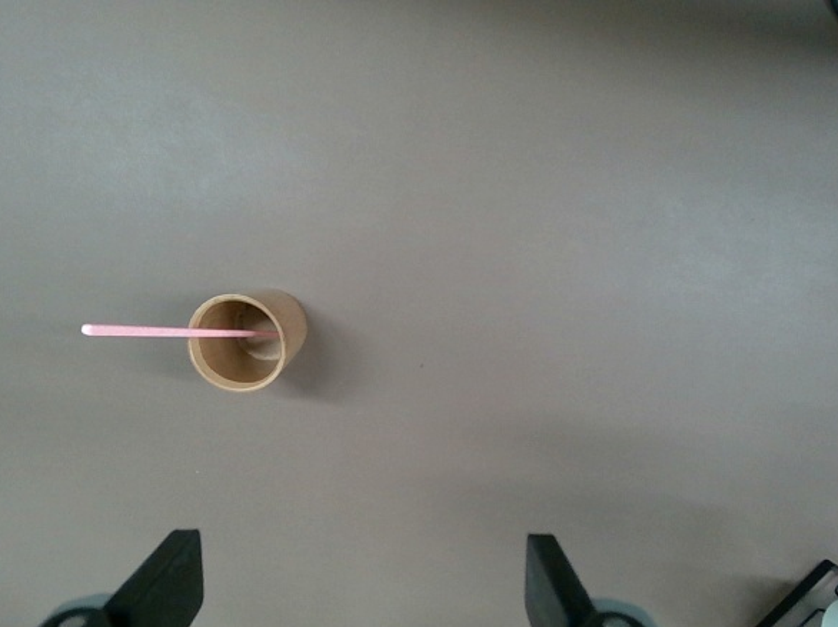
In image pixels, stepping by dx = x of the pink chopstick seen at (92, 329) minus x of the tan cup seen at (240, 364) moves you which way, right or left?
left
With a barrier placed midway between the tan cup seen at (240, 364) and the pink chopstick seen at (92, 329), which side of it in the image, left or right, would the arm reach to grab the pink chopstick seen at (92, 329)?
left
